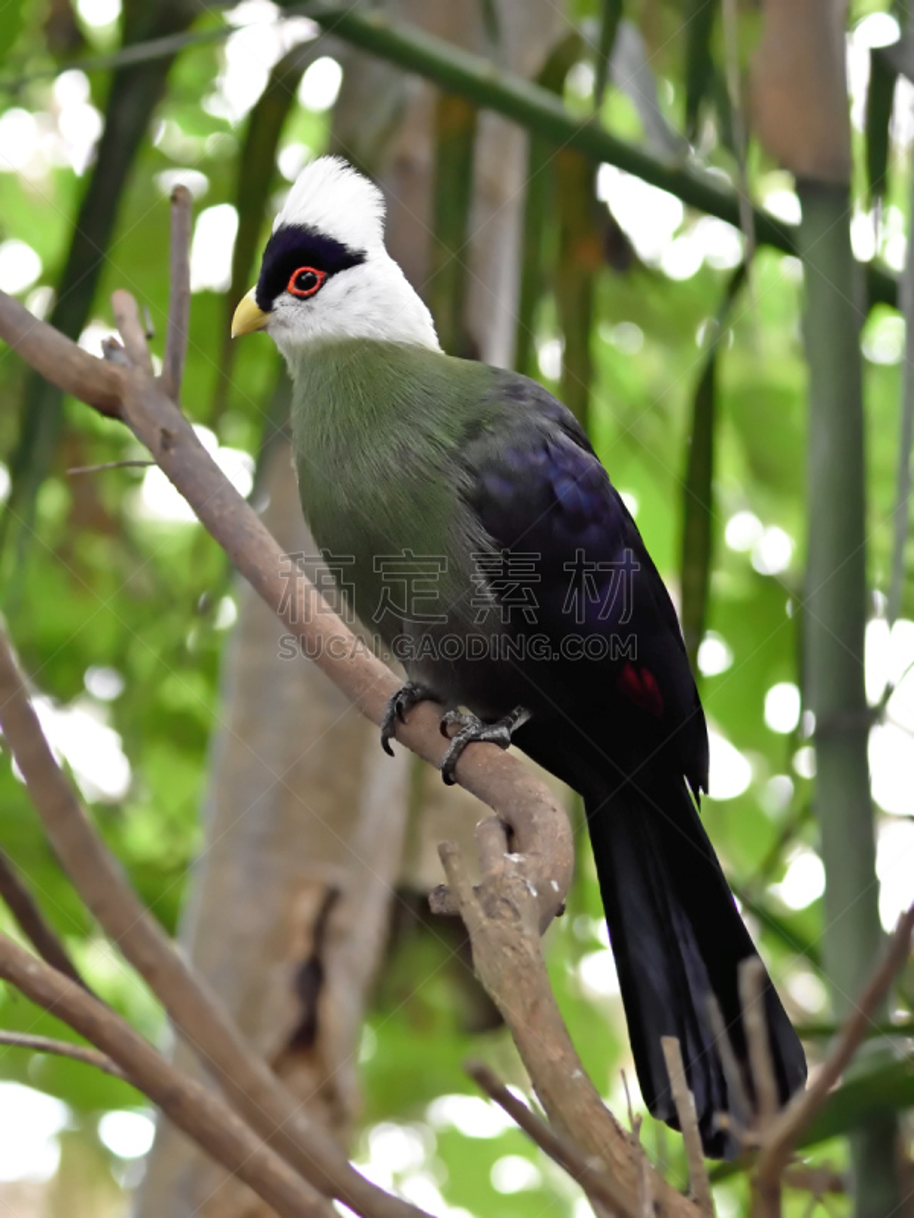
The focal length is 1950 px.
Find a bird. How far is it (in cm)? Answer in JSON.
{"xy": [514, 614], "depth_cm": 72.4}
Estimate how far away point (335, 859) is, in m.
0.878
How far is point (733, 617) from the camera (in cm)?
97.7
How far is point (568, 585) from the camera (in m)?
0.728
